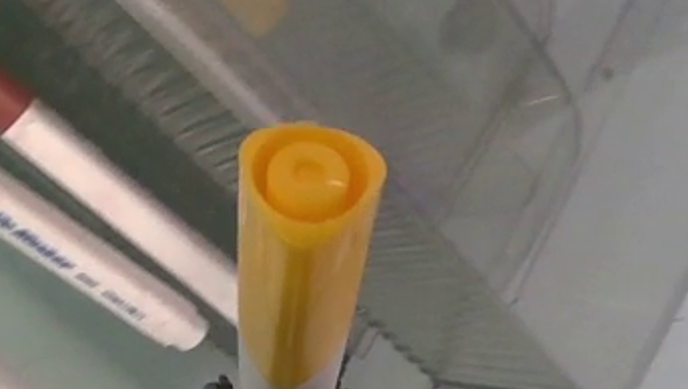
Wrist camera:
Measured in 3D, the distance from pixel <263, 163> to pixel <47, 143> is 148 mm.
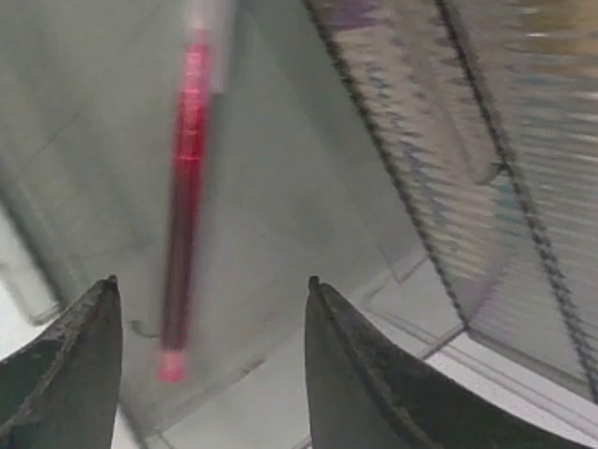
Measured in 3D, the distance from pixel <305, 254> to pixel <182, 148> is 67 mm.
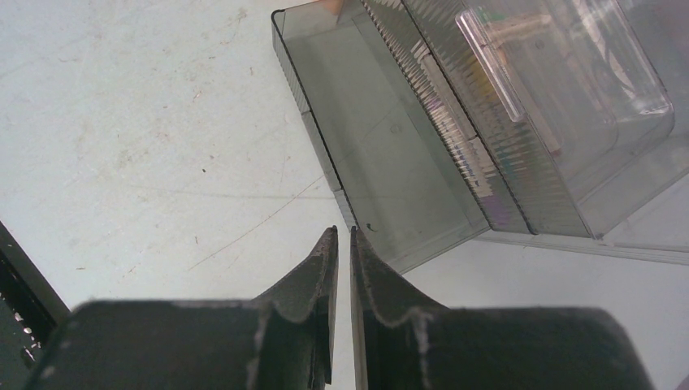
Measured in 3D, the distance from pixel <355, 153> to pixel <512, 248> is 195 mm.
